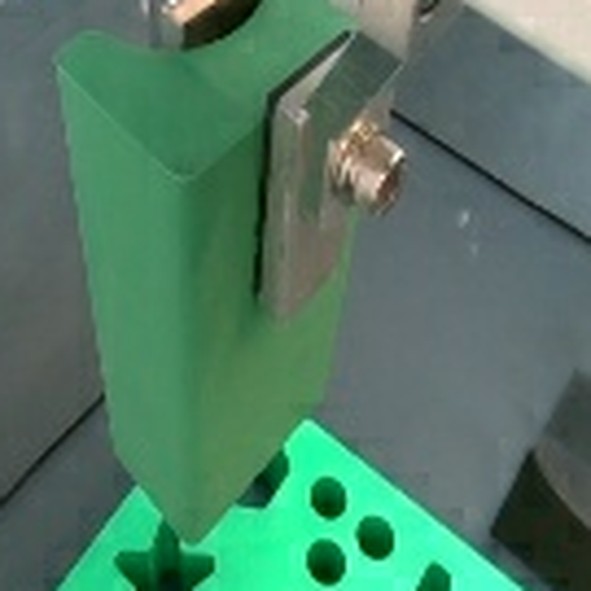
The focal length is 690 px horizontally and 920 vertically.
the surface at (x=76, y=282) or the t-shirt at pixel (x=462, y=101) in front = Can't see any t-shirt.
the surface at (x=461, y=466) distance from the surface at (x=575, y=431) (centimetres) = 8
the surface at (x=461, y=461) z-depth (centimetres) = 49
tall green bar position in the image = (x=177, y=291)
